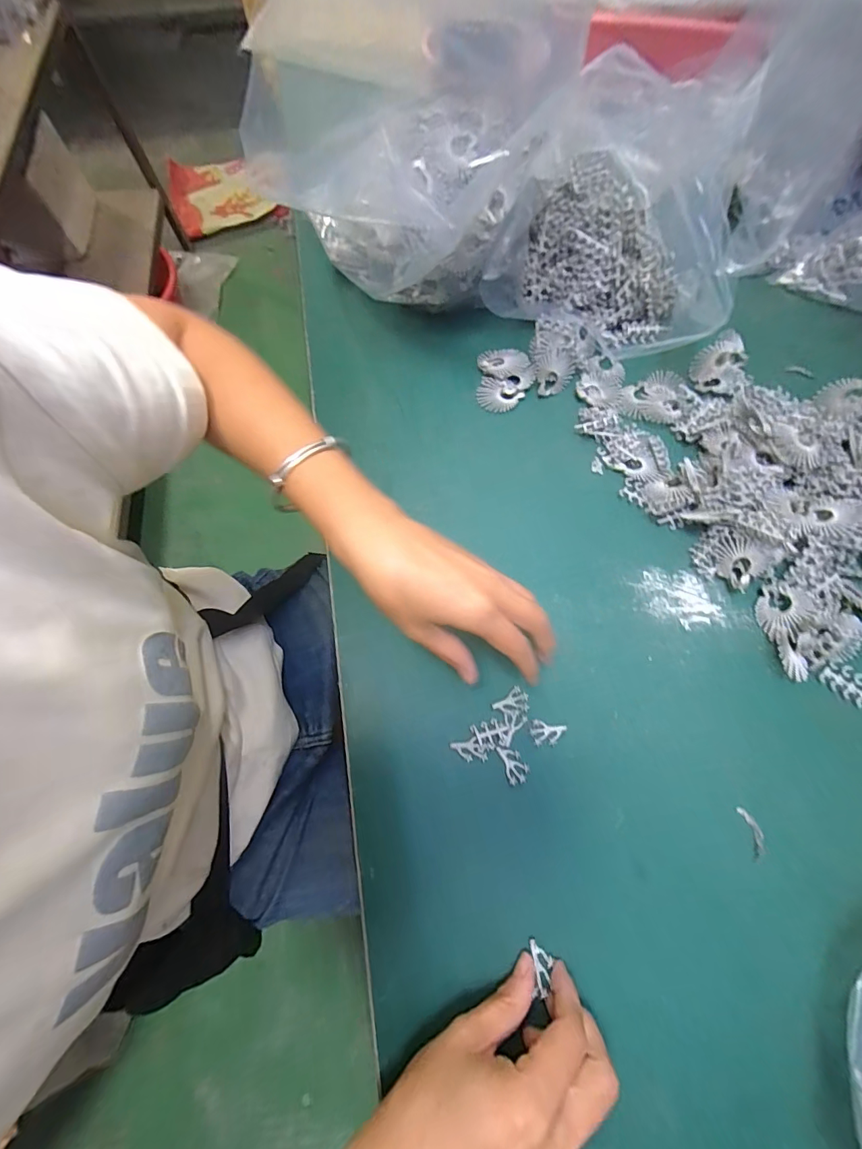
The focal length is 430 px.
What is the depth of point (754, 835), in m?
0.285
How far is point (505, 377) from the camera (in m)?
0.412
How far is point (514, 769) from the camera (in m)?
0.296
